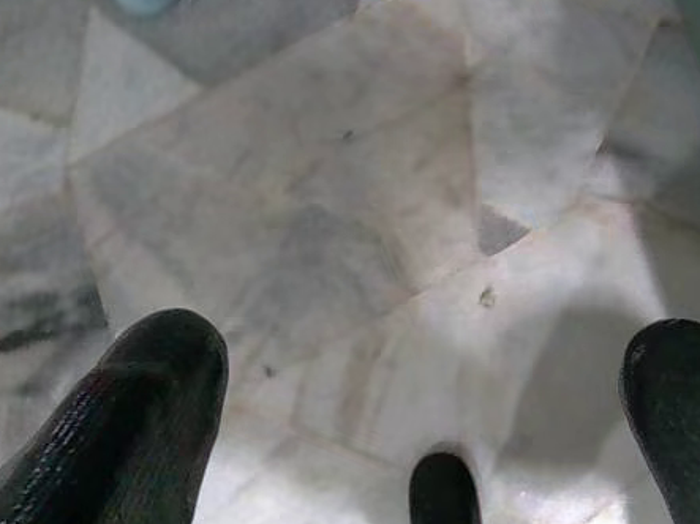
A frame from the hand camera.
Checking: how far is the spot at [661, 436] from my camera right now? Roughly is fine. Approximately 9 centimeters.
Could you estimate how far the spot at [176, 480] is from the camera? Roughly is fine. Approximately 8 centimeters.
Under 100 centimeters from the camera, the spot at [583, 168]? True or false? True.
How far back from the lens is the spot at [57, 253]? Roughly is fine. Approximately 73 centimeters.
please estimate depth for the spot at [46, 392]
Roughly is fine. Approximately 70 centimeters.
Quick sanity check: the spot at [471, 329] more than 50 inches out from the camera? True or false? False.
